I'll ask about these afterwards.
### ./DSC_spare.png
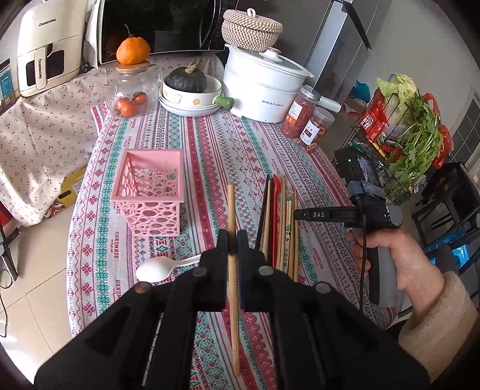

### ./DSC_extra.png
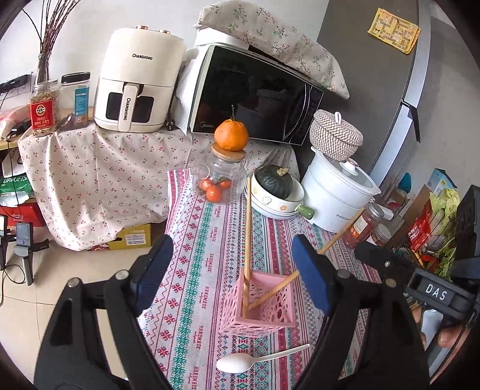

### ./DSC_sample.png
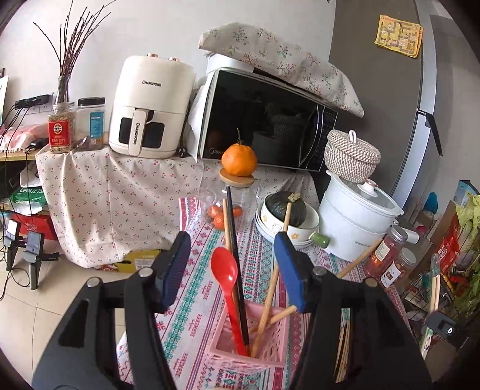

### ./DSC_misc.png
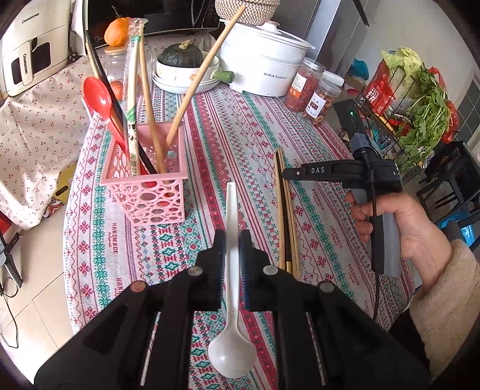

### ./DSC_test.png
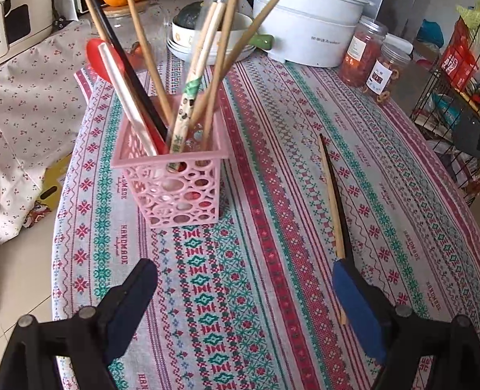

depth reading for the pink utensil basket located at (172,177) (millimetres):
163
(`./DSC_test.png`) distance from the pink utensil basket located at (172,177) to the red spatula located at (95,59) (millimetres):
115
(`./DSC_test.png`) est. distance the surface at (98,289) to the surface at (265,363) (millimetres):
160
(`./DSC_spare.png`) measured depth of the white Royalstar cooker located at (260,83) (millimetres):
382
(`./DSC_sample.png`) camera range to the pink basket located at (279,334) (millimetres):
162
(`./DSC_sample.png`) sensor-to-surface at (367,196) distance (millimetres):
388
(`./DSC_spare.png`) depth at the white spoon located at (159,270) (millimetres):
199
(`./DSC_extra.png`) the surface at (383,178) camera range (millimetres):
536
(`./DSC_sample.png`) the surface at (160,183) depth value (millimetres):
510
